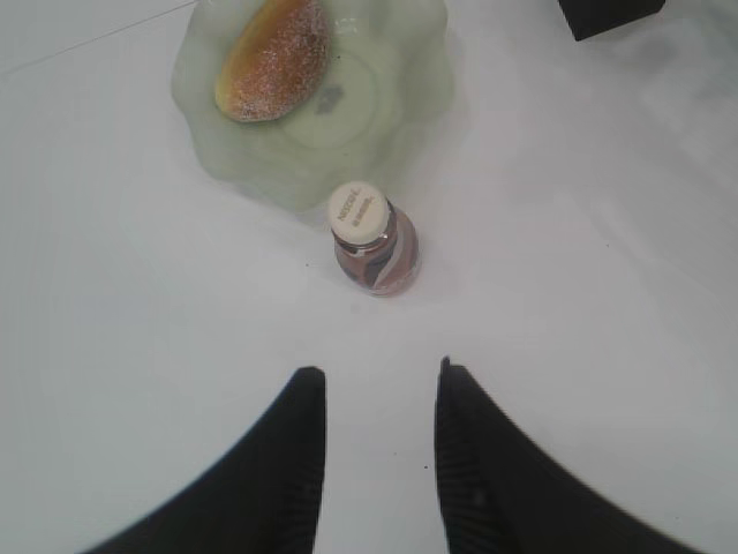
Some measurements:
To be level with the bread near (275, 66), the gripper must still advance 352 mm.
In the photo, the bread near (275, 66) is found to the left of the gripper.
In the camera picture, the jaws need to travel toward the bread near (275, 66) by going up.
